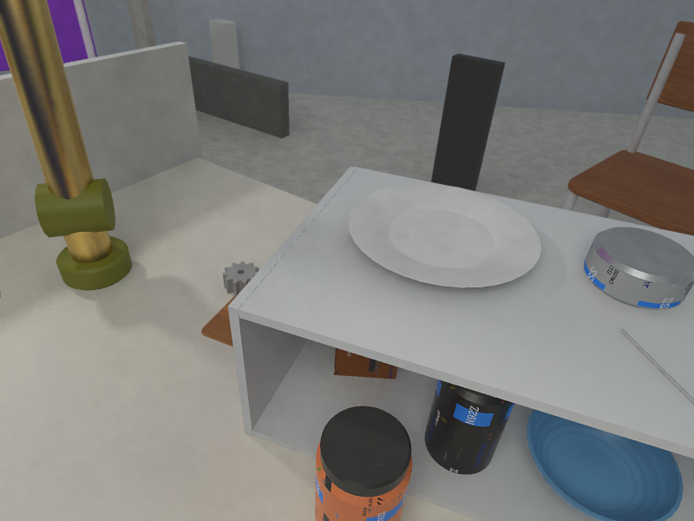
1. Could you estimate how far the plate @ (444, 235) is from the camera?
47.8cm
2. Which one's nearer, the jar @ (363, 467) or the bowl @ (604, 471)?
The jar
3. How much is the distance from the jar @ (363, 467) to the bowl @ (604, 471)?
27.0cm
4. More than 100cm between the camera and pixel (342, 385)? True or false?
False
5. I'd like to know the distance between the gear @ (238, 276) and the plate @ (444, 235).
30.5cm
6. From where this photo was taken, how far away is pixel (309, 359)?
55.8cm
